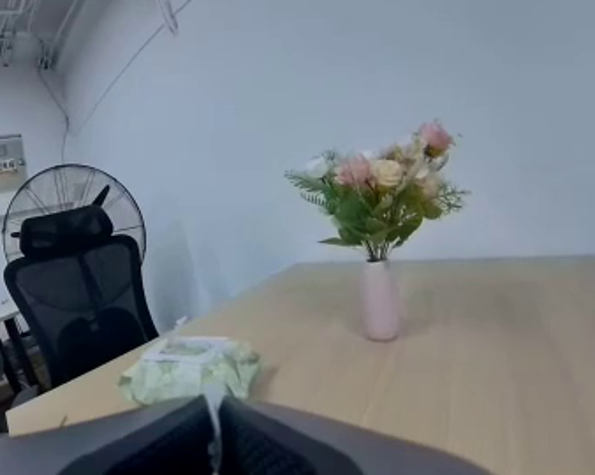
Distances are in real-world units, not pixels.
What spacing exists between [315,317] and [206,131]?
3.395ft

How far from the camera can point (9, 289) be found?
550 mm

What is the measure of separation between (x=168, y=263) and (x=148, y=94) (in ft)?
3.39

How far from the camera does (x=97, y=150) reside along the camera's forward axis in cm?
170.4

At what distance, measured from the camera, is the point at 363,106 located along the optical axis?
854 millimetres

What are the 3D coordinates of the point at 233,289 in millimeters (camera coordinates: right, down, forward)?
(-312, 256, 1267)

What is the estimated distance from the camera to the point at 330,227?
3.223ft

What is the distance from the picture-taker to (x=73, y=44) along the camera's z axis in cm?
161.0

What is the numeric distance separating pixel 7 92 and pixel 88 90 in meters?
0.96

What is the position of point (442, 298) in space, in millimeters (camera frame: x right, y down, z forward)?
(298, 114, 526)

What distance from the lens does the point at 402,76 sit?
78.3 centimetres

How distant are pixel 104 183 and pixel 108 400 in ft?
3.85

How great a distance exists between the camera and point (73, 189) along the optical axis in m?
1.01

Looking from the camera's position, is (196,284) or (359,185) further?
(196,284)

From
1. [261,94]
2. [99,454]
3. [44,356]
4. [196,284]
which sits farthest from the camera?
[196,284]

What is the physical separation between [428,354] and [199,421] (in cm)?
36.0

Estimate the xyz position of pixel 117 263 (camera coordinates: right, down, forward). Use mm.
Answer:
(-694, 87, 873)

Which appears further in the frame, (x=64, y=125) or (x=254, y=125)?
(x=64, y=125)

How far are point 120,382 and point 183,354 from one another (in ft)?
0.34

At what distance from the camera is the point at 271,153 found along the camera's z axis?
1042 millimetres

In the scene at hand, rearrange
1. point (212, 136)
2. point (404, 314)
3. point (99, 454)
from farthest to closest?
point (212, 136)
point (404, 314)
point (99, 454)

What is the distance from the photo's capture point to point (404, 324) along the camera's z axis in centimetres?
44.8

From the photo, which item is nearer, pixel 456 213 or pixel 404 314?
pixel 404 314
